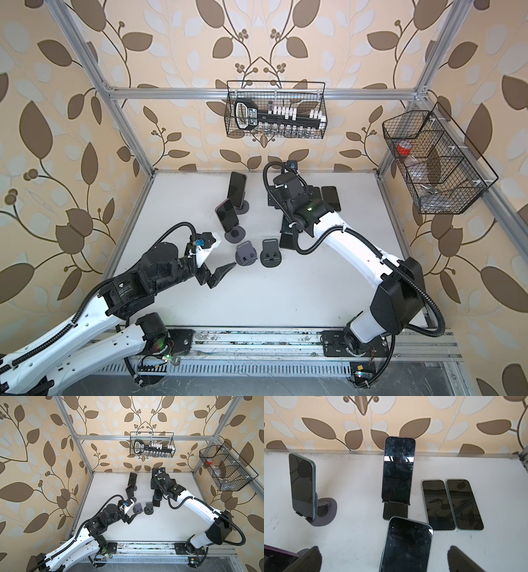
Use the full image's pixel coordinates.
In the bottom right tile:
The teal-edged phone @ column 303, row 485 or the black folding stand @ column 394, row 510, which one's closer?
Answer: The teal-edged phone.
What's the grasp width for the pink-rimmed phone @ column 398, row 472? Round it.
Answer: Approximately 0.07 meters.
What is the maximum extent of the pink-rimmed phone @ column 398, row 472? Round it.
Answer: Approximately 0.15 meters.
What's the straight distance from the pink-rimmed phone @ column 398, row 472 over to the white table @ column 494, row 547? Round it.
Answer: Approximately 0.30 meters.
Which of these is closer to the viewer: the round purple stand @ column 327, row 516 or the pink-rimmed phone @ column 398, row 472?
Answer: The pink-rimmed phone.
